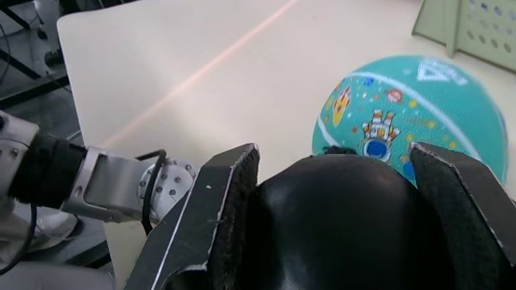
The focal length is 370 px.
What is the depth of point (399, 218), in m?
0.08
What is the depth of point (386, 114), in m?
0.29
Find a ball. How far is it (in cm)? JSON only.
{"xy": [397, 102], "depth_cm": 28.8}
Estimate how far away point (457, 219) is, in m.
0.07
